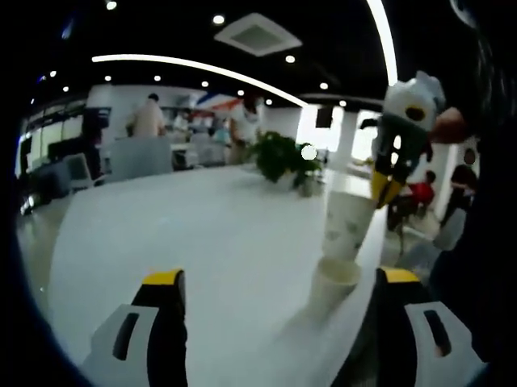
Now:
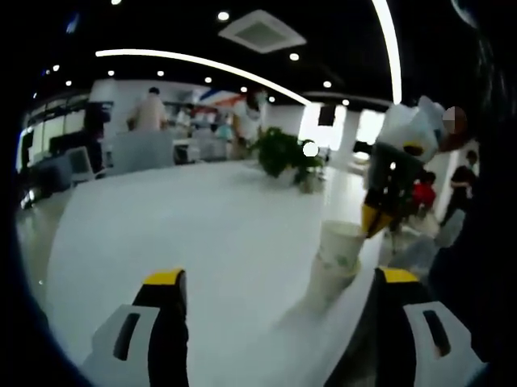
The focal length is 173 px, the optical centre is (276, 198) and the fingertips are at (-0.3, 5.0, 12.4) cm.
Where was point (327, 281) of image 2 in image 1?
[329, 288]
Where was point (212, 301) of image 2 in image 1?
[211, 306]
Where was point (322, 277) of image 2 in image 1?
[323, 287]
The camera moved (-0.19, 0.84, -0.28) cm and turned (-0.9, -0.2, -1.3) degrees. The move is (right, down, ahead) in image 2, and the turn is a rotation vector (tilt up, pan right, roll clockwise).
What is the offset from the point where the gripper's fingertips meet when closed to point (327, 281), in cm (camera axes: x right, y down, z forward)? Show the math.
Match in image 1: (329, 288)
Lens distortion: too large to triangulate
Depth by eye ≈ 21.5 cm
Right of the camera ≈ 7.2 cm
Down from the camera ≈ 11.6 cm
Offset = (right, down, depth) − fingertips = (7.2, 11.6, 21.5) − (-0.3, 5.0, 12.4) = (7.5, 6.6, 9.1) cm
Is that point where the fingertips would close? no
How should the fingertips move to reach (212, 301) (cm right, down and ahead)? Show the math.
Match in image 1: (211, 306)
Lens distortion: too large to triangulate
Depth by eye ≈ 23.7 cm
Right of the camera ≈ -10.8 cm
Down from the camera ≈ 17.4 cm
Offset = (right, down, depth) − fingertips = (-10.8, 17.4, 23.7) − (-0.3, 5.0, 12.4) = (-10.5, 12.4, 11.3) cm
Is that point where the fingertips would close? no
